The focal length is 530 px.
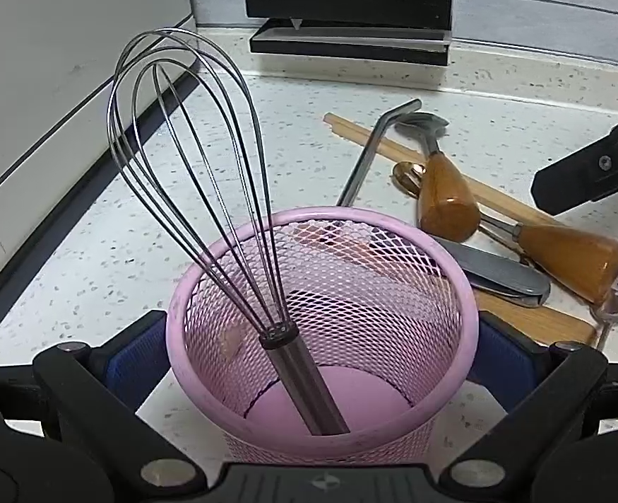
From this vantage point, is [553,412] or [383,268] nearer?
[553,412]

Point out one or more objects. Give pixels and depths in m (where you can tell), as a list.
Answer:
- metal whisk (210, 175): 0.356 m
- pink mesh cup (323, 337)
- bent metal straw (372, 153): 0.366 m

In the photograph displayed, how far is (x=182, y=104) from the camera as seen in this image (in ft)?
1.446

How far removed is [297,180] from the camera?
353mm

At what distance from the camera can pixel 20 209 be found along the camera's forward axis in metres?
0.283

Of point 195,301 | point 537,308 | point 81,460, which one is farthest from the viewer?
point 537,308

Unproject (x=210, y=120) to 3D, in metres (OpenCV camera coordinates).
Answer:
(-0.081, -0.106, 0.419)

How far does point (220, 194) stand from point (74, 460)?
29.3cm

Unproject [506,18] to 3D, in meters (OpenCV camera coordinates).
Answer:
(0.165, -0.191, 0.385)

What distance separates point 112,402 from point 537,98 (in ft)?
1.418

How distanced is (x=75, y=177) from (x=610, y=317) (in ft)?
1.121

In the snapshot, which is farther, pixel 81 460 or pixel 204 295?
pixel 204 295

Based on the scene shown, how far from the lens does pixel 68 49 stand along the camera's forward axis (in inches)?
11.51

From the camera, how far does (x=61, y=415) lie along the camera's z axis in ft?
0.258

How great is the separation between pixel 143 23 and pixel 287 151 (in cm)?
15.2

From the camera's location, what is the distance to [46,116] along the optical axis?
0.942 ft

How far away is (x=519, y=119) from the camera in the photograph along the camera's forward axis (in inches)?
15.64

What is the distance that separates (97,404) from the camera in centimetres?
7.9
